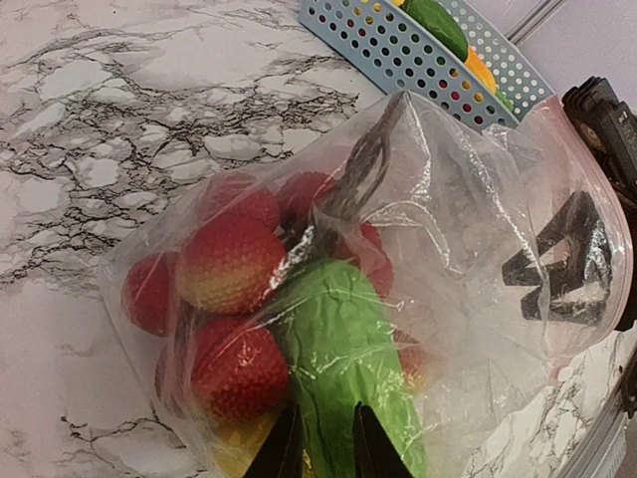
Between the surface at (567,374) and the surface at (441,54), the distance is 349 millimeters.
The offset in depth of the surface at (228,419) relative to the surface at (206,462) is -46 millimeters.
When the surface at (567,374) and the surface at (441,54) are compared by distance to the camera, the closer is the surface at (441,54).
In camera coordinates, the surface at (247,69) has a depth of 251 millimeters.
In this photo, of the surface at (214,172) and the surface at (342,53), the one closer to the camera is the surface at (214,172).
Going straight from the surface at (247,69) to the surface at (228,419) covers 258 millimeters.
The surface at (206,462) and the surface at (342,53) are 354 millimeters apart.
